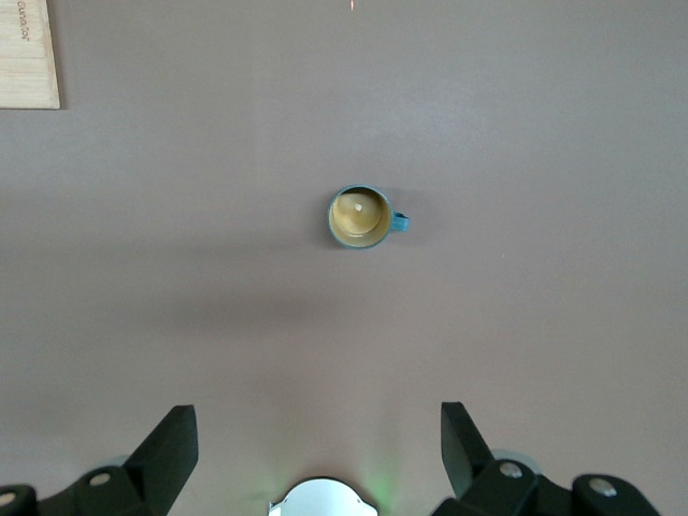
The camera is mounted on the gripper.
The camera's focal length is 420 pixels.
Judging by the image, how wide do you think the cup is? In m, please. Around 0.092 m.
How far is the handle from me, looking through this camera? In m, please. Around 0.597 m.
